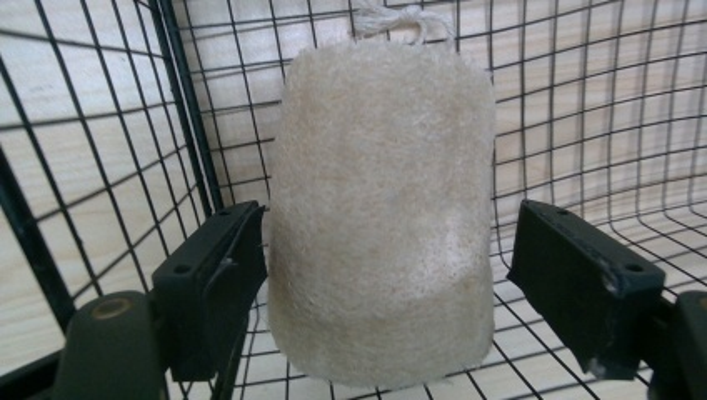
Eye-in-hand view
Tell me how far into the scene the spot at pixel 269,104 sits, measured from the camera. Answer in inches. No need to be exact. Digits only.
5

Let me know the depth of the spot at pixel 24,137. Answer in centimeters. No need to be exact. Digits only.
12

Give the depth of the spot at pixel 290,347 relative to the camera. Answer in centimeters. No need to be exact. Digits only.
7

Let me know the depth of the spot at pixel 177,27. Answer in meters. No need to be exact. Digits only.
0.12

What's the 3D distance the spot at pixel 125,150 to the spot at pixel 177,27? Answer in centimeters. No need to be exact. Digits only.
5

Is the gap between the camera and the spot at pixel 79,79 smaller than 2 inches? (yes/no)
no

